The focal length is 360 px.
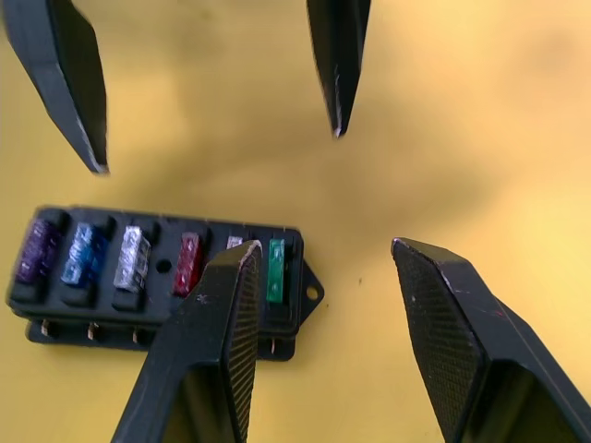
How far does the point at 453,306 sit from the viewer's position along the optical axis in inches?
2.58

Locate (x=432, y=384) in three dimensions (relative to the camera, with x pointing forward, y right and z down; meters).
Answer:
(0.075, 0.029, 0.035)

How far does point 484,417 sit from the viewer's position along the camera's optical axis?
0.201ft

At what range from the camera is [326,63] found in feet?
0.395

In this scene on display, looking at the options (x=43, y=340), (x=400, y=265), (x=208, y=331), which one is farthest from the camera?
(x=43, y=340)

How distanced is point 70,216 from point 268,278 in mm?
82

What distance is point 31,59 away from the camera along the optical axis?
10.0 centimetres

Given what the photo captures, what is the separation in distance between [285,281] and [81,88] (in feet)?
0.309

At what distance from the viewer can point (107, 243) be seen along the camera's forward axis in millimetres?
139

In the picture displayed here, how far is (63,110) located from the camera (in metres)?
0.105

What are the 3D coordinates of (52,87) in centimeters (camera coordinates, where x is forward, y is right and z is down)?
(10.2, -6.9, -3.7)

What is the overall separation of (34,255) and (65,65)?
70 mm

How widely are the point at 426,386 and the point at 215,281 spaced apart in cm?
5.2

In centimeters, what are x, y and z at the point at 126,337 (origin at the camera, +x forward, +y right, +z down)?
(13.9, -6.5, 4.6)

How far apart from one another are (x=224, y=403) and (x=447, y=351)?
42 millimetres

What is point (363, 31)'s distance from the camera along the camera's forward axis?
0.382 ft

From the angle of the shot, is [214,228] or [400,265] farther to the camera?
[214,228]

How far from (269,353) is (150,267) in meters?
0.056

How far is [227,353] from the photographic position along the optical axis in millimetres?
60

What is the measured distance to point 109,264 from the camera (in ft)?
0.447

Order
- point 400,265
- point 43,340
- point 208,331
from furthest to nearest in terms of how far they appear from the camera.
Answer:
point 43,340, point 400,265, point 208,331

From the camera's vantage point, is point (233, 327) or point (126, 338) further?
point (126, 338)
